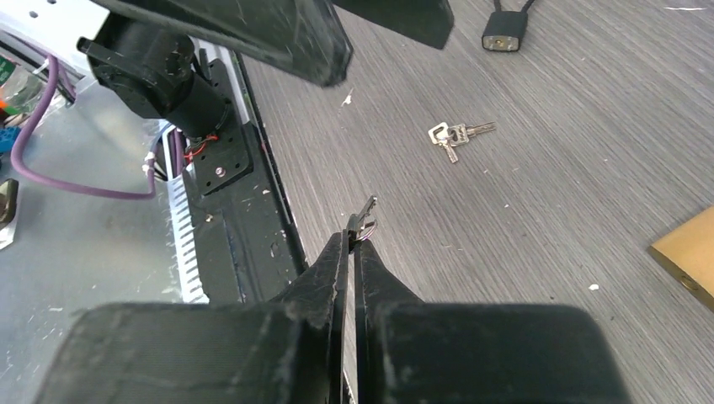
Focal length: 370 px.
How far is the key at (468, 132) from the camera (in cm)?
32.1
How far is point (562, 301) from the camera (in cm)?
24.7
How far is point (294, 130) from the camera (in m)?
0.399
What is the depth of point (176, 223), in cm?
41.1
